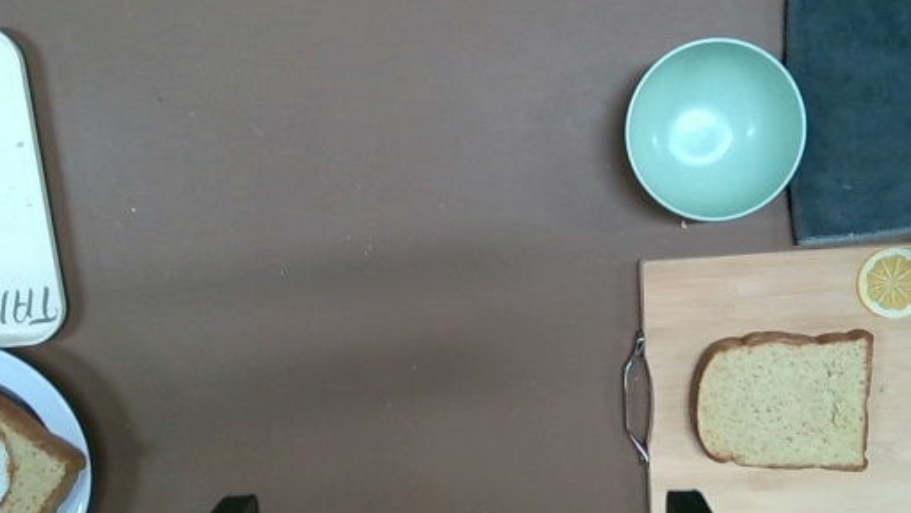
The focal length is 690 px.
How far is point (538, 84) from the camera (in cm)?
55.5
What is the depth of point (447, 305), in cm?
57.8
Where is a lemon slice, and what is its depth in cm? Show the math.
Pixel: (892, 285)
Endpoints: (894, 248), (894, 317)
Size in the image = 317 - 248 = 69 px
Real size: about 5.7 cm
Distance from the camera = focal length * real size / size in the image = 690 * 5.7 / 69 = 57.0 cm
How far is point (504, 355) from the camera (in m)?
0.583
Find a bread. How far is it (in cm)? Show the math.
Pixel: (778, 396)
Endpoints: (692, 393), (866, 401)
Size in the image = sqrt((866 - 692)^2 + (401 - 393)^2) = 174 px
Real size: about 13.9 cm
Distance from the camera = focal length * real size / size in the image = 690 * 13.9 / 174 = 55.1 cm
